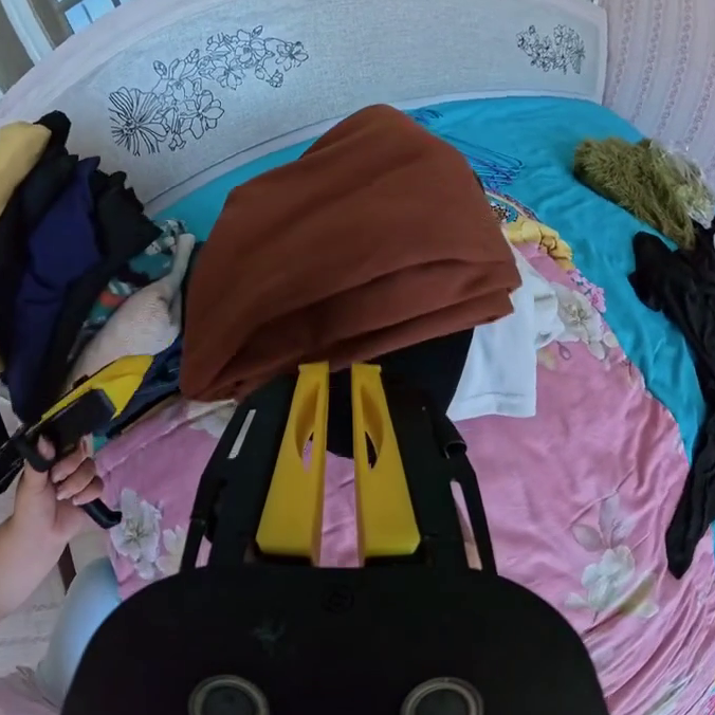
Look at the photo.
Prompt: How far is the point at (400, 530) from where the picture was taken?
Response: The camera sees the point at (400, 530) at a depth of 6.1 cm.

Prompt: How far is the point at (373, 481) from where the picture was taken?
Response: The camera sees the point at (373, 481) at a depth of 7.2 cm.

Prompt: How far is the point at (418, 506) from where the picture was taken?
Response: The camera sees the point at (418, 506) at a depth of 6.6 cm.

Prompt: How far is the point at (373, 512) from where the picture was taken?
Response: The camera sees the point at (373, 512) at a depth of 6.5 cm.

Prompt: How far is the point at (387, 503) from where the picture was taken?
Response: The camera sees the point at (387, 503) at a depth of 6.7 cm.

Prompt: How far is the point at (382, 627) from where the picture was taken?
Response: The camera sees the point at (382, 627) at a depth of 3.8 cm.

